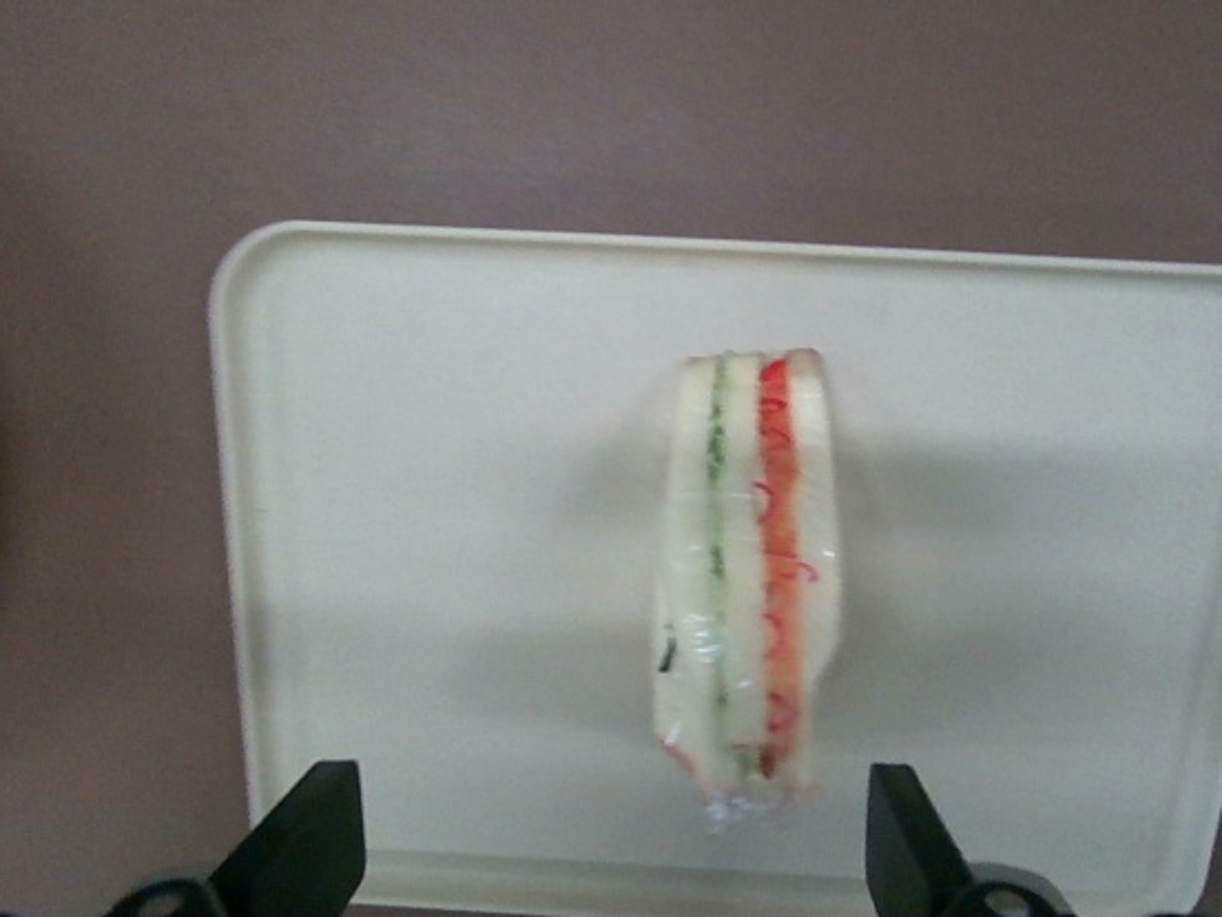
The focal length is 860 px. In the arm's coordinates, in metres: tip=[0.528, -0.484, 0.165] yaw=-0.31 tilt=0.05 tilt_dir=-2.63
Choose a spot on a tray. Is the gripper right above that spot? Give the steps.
Tray: at (395, 510)
Where the gripper would land: (655, 603)
Offset right in the image: about -0.100 m
Offset up in the image: about 0.016 m
Image right, in the arm's axes = (cos(yaw), sin(yaw)) = (cos(-0.31), sin(-0.31)) = (0.952, -0.305)
Image up, in the arm's axes = (-sin(yaw), cos(yaw)) = (0.305, 0.952)
Move = offset right * image right + offset up * image up = -0.100 * (0.952, -0.305) + 0.016 * (0.305, 0.952) = (-0.090, 0.046) m
Target = tip + move = (0.528, -0.484) + (-0.090, 0.046) = (0.438, -0.438) m
Distance to move = sqrt((-0.090)^2 + 0.046^2) = 0.101 m
Lined up (within 0.02 m)? 0.101 >= 0.02, so no
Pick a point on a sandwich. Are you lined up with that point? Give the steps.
Sandwich: at (749, 577)
Where the gripper would land: (655, 603)
Offset right in the image: about 0.028 m
Offset up in the image: about 0.010 m
Image right, in the arm's axes = (cos(yaw), sin(yaw)) = (cos(-0.31), sin(-0.31)) = (0.952, -0.305)
Image up, in the arm's axes = (-sin(yaw), cos(yaw)) = (0.305, 0.952)
Move = offset right * image right + offset up * image up = 0.028 * (0.952, -0.305) + 0.010 * (0.305, 0.952) = (0.030, 0.001) m
Target = tip + move = (0.528, -0.484) + (0.030, 0.001) = (0.558, -0.483) m
Distance to move = sqrt(0.030^2 + 0.001^2) = 0.030 m
Lined up (within 0.02 m)? 0.030 >= 0.02, so no
